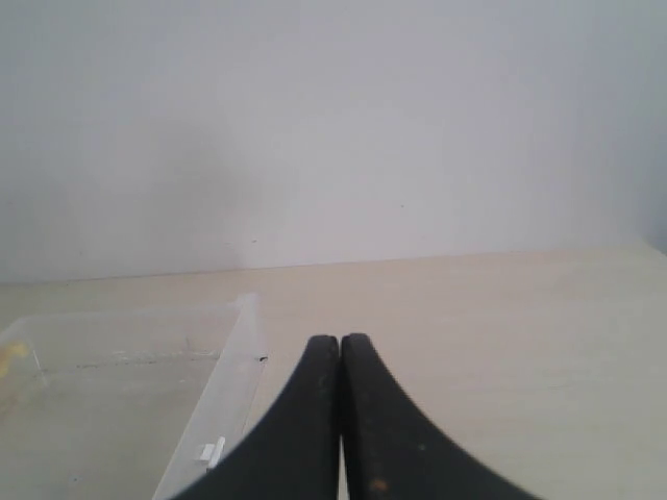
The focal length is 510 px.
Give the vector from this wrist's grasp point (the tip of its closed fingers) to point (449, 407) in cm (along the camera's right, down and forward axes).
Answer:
(9.5, 11.3, 30.6)

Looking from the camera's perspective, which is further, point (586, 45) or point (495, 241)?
point (495, 241)

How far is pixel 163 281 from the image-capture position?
0.705 metres

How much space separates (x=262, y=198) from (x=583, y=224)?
421 mm

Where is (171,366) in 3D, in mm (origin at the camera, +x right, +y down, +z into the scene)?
(-160, 136, 515)

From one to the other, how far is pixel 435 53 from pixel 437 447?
0.567m

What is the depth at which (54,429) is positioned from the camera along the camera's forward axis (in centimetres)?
44.2

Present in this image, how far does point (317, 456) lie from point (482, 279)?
0.594m

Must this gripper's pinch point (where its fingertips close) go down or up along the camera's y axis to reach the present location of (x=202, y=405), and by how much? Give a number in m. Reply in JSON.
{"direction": "down", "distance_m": 0.090}

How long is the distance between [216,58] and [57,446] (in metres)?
0.416

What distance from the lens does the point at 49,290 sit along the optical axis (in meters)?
0.707

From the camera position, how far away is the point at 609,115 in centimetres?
61.1

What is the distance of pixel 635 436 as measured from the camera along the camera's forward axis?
0.385 metres

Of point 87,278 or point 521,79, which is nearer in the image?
point 521,79

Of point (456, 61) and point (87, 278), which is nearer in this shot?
point (456, 61)

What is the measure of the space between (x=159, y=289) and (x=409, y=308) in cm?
33.3

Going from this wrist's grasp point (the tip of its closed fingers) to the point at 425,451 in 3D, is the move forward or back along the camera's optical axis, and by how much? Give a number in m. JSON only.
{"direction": "back", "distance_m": 0.049}

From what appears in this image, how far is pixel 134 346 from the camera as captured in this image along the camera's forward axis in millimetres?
511

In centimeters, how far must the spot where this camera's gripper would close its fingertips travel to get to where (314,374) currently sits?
2.6

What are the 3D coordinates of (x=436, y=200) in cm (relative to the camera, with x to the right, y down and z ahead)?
(13.5, -3.8, 66.5)

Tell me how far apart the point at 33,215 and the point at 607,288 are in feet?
2.358

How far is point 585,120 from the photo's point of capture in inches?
24.16

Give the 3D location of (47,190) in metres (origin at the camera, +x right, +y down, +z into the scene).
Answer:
(-0.365, -0.051, 0.665)

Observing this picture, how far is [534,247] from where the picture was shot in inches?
27.36

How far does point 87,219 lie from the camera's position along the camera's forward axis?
0.684 meters
